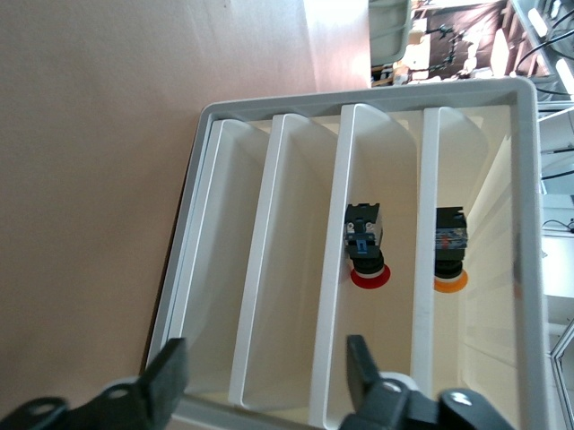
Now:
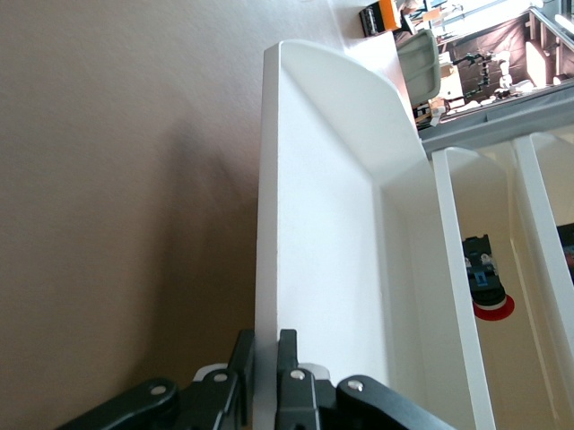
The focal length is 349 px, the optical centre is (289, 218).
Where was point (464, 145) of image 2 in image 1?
[376, 105]
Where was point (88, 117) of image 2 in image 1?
out of view
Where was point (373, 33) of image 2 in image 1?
out of view
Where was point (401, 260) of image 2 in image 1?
[294, 215]
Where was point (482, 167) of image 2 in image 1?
[391, 134]
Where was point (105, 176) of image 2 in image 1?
out of view
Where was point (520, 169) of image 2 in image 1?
[422, 142]
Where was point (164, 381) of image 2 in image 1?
on the gripper
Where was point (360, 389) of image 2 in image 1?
on the gripper
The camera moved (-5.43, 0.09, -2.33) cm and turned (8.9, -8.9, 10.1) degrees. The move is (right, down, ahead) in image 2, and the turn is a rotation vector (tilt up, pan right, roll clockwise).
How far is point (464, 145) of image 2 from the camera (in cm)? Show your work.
Same point in image 1: (376, 105)
Lens distortion: small
Corrected for the turn = (376, 105) rotated by (-8.9, 8.9, -10.1) degrees = (414, 140)
Disparity in x = 414 − 464 = -50 px
Pixels from centre = 414 − 289 = 125 px
Depth = (focal length × move right − pixels from centre × move ahead) ÷ disparity = (349 × (-5.43) − 125 × (-2.33)) ÷ (-50) = (-1895.07 − (-291.25)) ÷ (-50) = -1603.82 ÷ (-50) = 32.1 cm
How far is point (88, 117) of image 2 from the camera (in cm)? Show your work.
Same point in image 1: out of view, so can't triangulate
Estimated depth ≈ 18.4 cm
